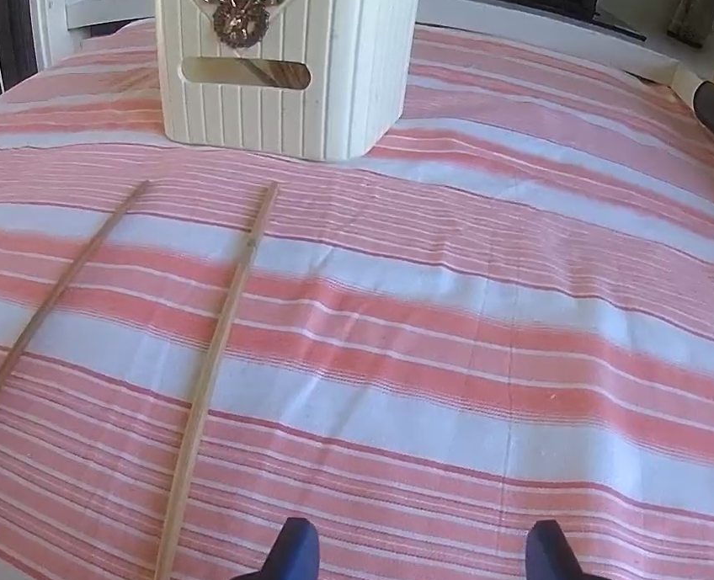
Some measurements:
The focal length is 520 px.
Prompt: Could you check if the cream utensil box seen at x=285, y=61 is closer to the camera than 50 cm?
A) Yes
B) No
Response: A

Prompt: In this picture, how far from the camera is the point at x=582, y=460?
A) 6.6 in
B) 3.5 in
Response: A

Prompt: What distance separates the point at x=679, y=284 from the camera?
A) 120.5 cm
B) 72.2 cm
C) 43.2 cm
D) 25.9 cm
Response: D

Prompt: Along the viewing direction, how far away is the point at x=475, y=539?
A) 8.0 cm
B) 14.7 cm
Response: B

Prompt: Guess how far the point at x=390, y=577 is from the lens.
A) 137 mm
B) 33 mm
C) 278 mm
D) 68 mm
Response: A

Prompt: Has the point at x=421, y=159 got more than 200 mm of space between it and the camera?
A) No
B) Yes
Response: B

